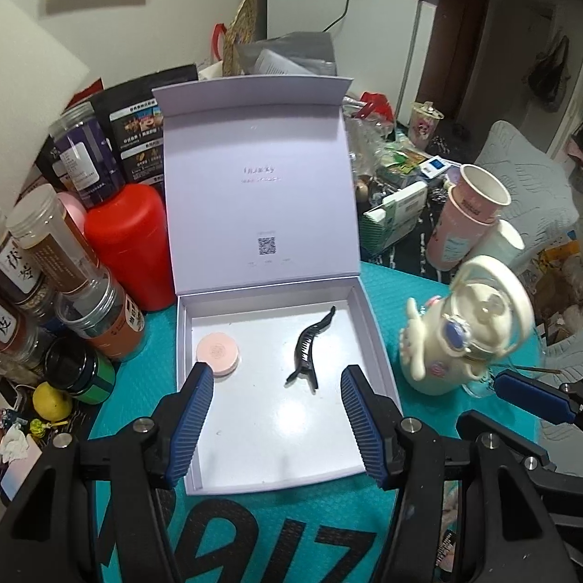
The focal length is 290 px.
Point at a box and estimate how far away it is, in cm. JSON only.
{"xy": [263, 236], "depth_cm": 32.2}
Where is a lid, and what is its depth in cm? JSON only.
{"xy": [261, 205], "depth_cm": 31.6}
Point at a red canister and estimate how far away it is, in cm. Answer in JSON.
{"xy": [125, 230], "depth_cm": 26.6}
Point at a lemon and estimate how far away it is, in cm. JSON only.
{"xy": [53, 405], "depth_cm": 26.2}
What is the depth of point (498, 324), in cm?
20.3
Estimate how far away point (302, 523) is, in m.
0.240
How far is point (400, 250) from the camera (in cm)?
45.4
